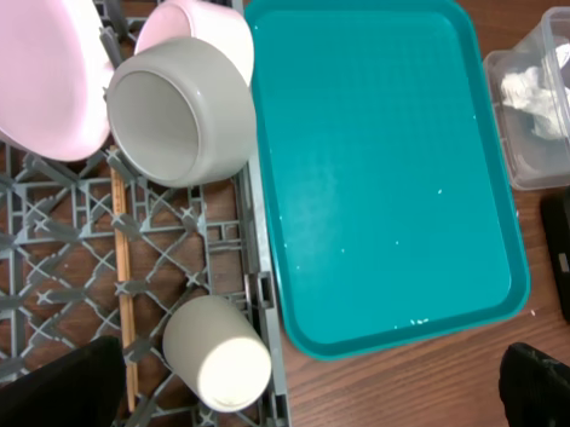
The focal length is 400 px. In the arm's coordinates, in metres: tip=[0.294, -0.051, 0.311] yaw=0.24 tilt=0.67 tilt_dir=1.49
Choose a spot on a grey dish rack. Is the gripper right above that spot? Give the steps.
Grey dish rack: pixel (21, 217)
Going straight down, the gripper lands at: (239, 307)
Error right in the picture ≈ -0.196 m
Error up in the picture ≈ 0.076 m
Picture right, in the arm's axes = (cos(yaw), sin(yaw)) = (cos(0.24), sin(0.24)) = (0.971, 0.238)
Picture up, in the arm's axes = (-sin(yaw), cos(yaw)) = (-0.238, 0.971)
Move = error right * picture right + error up * picture up = -0.196 * (0.971, 0.238) + 0.076 * (-0.238, 0.971) = (-0.208, 0.027) m
Goal = tip + move = (0.294, -0.051) + (-0.208, 0.027) = (0.086, -0.024) m
Length of the move = sqrt((-0.208)^2 + 0.027^2) = 0.210 m
Lined up (within 0.02 m)? 0.210 >= 0.02, so no
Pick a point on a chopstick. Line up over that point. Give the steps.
Chopstick: pixel (117, 185)
Going straight down, the gripper lands at: (239, 307)
Error right in the picture ≈ -0.113 m
Error up in the picture ≈ 0.107 m
Picture right, in the arm's axes = (cos(yaw), sin(yaw)) = (cos(0.24), sin(0.24)) = (0.971, 0.238)
Picture up, in the arm's axes = (-sin(yaw), cos(yaw)) = (-0.238, 0.971)
Move = error right * picture right + error up * picture up = -0.113 * (0.971, 0.238) + 0.107 * (-0.238, 0.971) = (-0.135, 0.077) m
Goal = tip + move = (0.294, -0.051) + (-0.135, 0.077) = (0.159, 0.026) m
Length of the move = sqrt((-0.135)^2 + 0.077^2) = 0.155 m
Lined up already (within 0.02 m)? 0.155 >= 0.02, so no
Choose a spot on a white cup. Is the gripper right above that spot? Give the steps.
White cup: pixel (218, 356)
Going straight down, the gripper lands at: (239, 307)
Error right in the picture ≈ -0.017 m
Error up in the picture ≈ -0.032 m
Picture right, in the arm's axes = (cos(yaw), sin(yaw)) = (cos(0.24), sin(0.24)) = (0.971, 0.238)
Picture up, in the arm's axes = (-sin(yaw), cos(yaw)) = (-0.238, 0.971)
Move = error right * picture right + error up * picture up = -0.017 * (0.971, 0.238) + (-0.032) * (-0.238, 0.971) = (-0.009, -0.035) m
Goal = tip + move = (0.294, -0.051) + (-0.009, -0.035) = (0.285, -0.086) m
Length of the move = sqrt((-0.009)^2 + (-0.035)^2) = 0.036 m
Lined up (within 0.02 m)? 0.036 >= 0.02, so no
